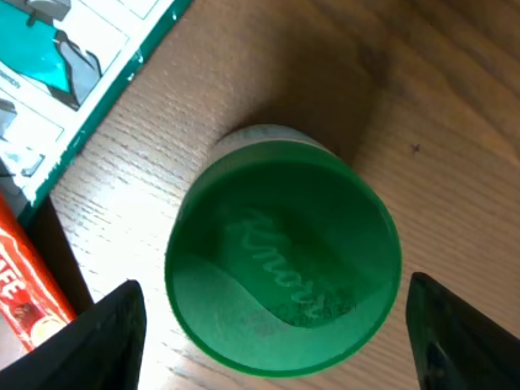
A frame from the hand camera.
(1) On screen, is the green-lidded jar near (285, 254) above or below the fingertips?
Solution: above
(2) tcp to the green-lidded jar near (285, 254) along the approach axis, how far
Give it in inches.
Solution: 0.7
